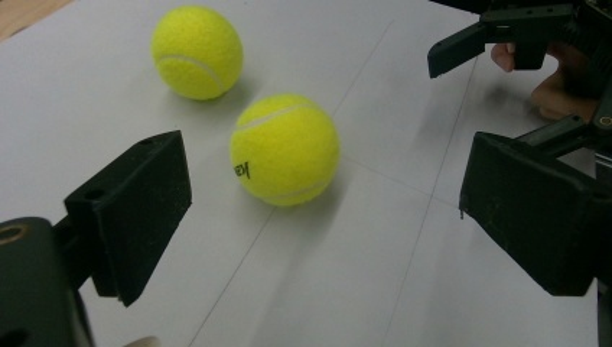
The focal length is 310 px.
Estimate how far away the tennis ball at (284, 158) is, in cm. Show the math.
Physical size ≈ 6.4 cm
Opposite edges: (284, 94), (284, 206)
Size in the image = 206 − 94 = 112 px
Depth = focal length × physical size / size in the image = 310 × 6.4 / 112 = 17.7 cm
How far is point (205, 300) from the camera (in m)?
0.176
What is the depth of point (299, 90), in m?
0.272
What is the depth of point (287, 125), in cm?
16.6
